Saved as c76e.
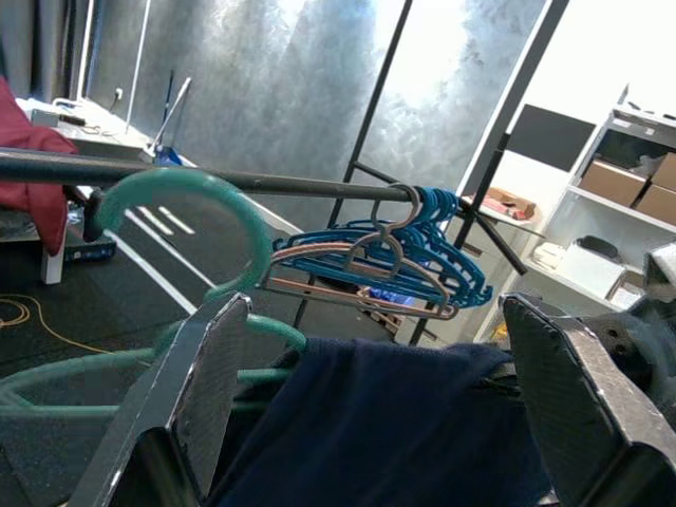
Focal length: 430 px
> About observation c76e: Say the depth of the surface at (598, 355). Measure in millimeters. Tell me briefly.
The depth is 76mm.
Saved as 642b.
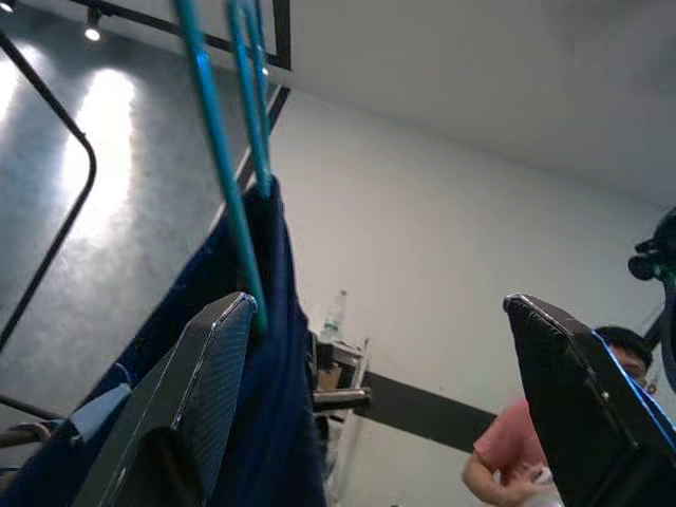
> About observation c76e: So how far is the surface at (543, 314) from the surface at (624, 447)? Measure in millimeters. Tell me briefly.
approx 31mm
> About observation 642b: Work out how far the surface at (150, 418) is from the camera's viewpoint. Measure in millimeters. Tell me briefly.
65mm, roughly.
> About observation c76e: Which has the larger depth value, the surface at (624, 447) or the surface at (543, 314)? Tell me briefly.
The surface at (543, 314) lies farther out.
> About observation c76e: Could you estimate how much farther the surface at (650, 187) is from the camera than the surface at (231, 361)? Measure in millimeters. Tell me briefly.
Just about 1108mm.
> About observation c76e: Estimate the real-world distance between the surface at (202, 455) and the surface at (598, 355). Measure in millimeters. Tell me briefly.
Somewhere around 74mm.
